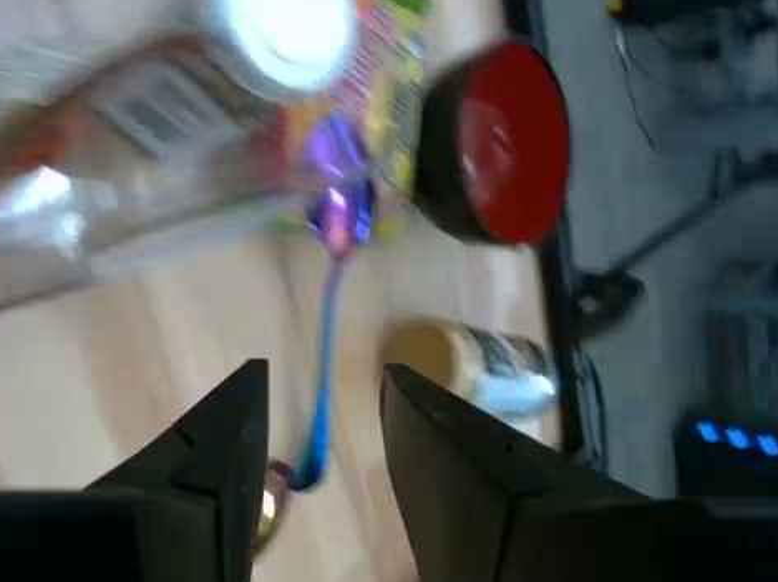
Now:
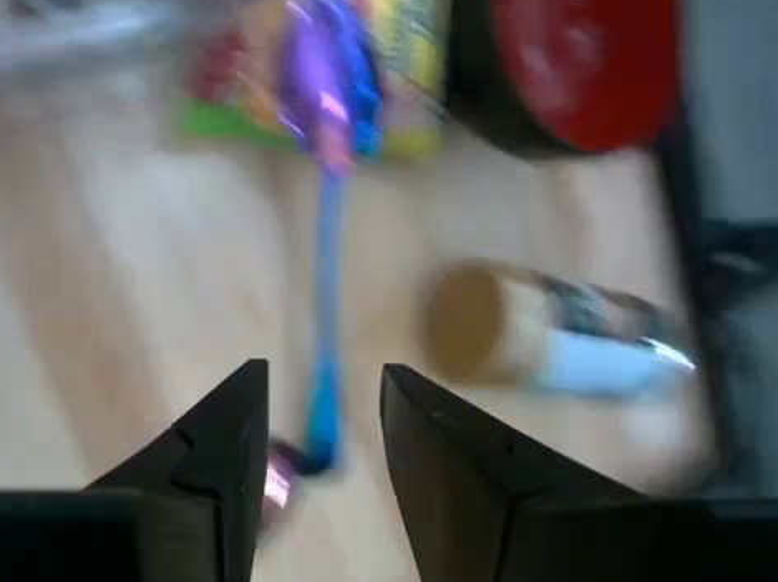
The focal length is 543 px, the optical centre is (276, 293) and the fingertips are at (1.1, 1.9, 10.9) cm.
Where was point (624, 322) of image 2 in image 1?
[521, 360]
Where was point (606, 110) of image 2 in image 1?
[515, 210]
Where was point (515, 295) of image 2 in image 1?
[453, 341]
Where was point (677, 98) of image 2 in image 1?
[562, 201]
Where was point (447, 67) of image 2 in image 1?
[415, 173]
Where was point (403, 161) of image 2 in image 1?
[382, 242]
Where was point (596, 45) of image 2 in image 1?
[511, 161]
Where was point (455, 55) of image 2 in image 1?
[420, 164]
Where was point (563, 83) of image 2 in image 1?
[488, 184]
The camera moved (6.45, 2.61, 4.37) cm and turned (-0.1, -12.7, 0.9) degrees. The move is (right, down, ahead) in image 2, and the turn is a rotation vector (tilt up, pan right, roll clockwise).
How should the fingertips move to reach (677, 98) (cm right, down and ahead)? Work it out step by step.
Match in image 1: (562, 201)
Lens distortion: small
Without the rotation = (562, 201) rotated by (0.1, 12.7, -0.9) degrees = (738, 179)
Disparity in y = 179 - 98 = 81 px
Pixels from centre = 179 - 293 = -114 px
Depth = (focal length * move down - pixels from centre * move ahead) / disparity = (543 * 2.61 - (-114) * 4.37) / 81 = (1417.23 - (-498.18)) / 81 = 1915.41 / 81 = 23.6 cm
Right of the camera ≈ 17.6 cm
Down from the camera ≈ -8.6 cm
From the fingertips = (right, down, depth) - fingertips = (17.6, -8.6, 23.6) - (1.1, 1.9, 10.9) = (16.5, -10.5, 12.7) cm
Between the fingers? no
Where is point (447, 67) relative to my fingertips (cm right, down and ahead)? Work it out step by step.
Match in image 1: (415, 173)
Lens distortion: small
Without the rotation = (415, 173) rotated by (0.1, 12.7, -0.9) degrees = (551, 158)
Disparity in x = 551 - 447 = 104 px
Pixels from centre = 551 - 276 = 275 px
Depth = (focal length * move right - pixels from centre * move ahead) / disparity = (543 * 6.45 - 275 * 4.37) / 104 = (3502.35 - 1201.75) / 104 = 2300.6 / 104 = 22.1 cm
Right of the camera = (x - centre x) * depth / focal length = (447 - 276) * 22.1 / 543 = 7.0 cm
Down from the camera = (y - centre y) * depth / focal length = (67 - 293) * 22.1 / 543 = -9.2 cm
From the fingertips = (right, down, depth) - fingertips = (7.0, -9.2, 22.1) - (1.1, 1.9, 10.9) = (5.9, -11.1, 11.2) cm
Between the fingers? no
